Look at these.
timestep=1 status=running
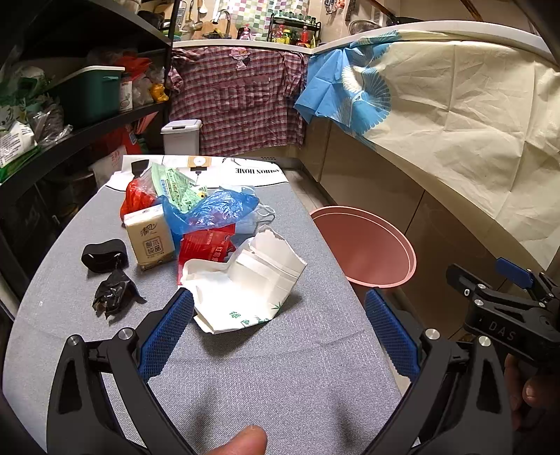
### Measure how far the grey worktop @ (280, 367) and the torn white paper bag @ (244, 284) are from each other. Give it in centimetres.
10.1 centimetres

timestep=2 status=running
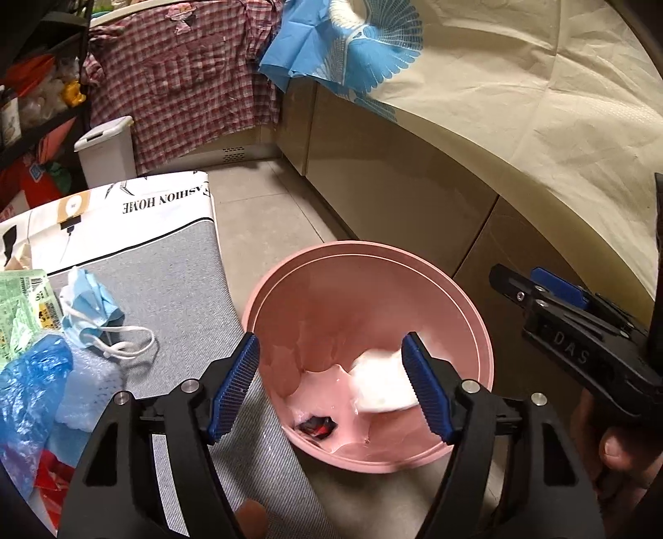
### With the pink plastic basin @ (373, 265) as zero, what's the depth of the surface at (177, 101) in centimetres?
35.3 centimetres

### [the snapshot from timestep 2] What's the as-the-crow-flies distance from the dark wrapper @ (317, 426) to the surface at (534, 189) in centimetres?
43.3 centimetres

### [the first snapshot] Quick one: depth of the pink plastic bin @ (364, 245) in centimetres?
52.6 centimetres

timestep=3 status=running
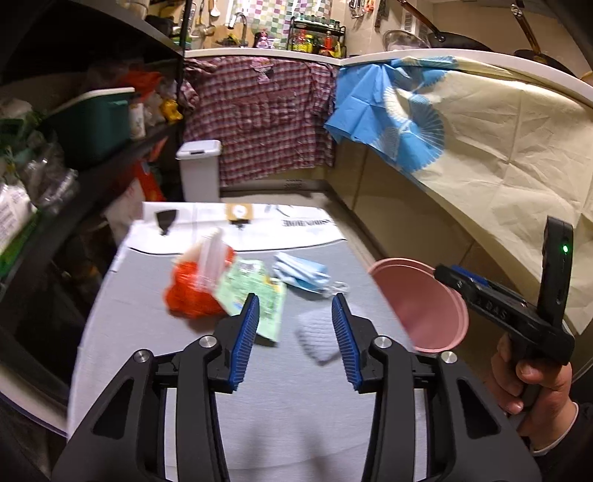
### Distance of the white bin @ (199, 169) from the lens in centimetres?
89.1 centimetres

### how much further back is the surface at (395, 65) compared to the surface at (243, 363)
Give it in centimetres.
47.5 centimetres

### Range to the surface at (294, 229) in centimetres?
47.3 centimetres

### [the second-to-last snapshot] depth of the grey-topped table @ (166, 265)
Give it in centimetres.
18.3 centimetres

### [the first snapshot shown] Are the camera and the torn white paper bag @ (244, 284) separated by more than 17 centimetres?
yes

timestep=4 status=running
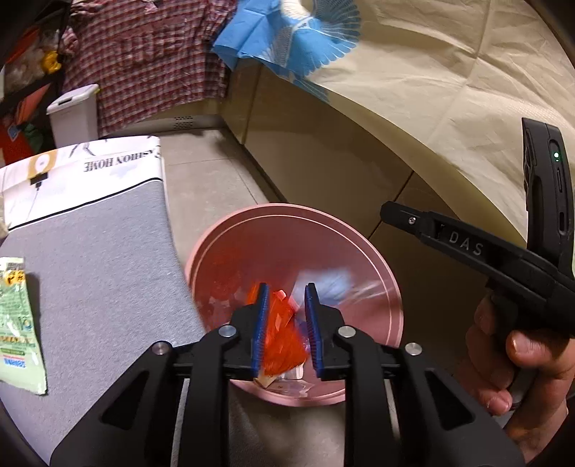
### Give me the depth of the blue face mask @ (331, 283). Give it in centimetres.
34.9 centimetres

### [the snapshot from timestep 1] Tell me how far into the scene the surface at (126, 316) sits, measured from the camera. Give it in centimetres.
17.6 centimetres

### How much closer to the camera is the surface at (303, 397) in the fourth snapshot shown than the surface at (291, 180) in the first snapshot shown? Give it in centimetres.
114.4 centimetres

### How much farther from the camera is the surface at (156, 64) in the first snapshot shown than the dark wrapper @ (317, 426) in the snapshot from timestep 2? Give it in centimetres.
40.7 centimetres

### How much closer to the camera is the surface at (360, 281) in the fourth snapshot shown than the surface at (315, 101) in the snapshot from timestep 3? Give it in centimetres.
68.1 centimetres

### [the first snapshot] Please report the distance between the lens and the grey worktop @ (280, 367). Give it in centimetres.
16.7 centimetres

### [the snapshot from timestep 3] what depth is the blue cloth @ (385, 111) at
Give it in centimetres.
62.2 centimetres

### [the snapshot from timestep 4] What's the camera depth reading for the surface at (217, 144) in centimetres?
94.2 centimetres

